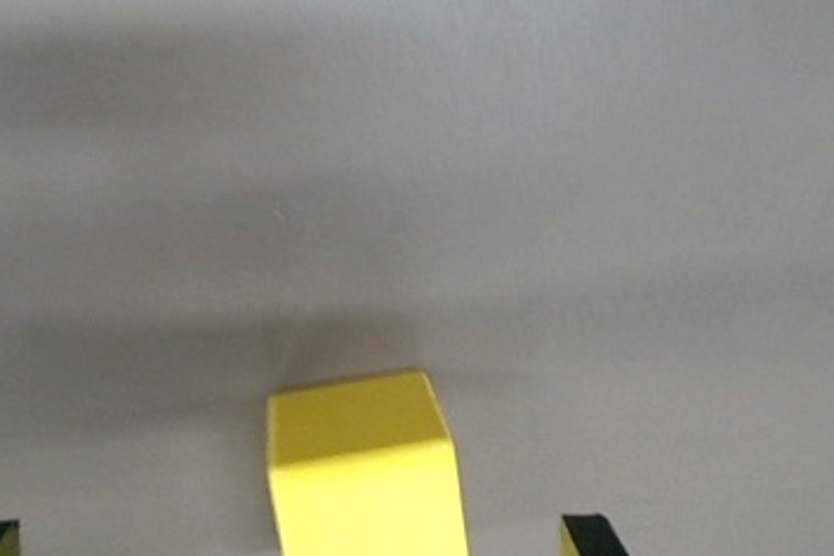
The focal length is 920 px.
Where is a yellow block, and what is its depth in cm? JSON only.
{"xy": [363, 486], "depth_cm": 22.9}
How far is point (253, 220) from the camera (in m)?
0.268
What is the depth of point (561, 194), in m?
0.272
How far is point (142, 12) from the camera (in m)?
0.253
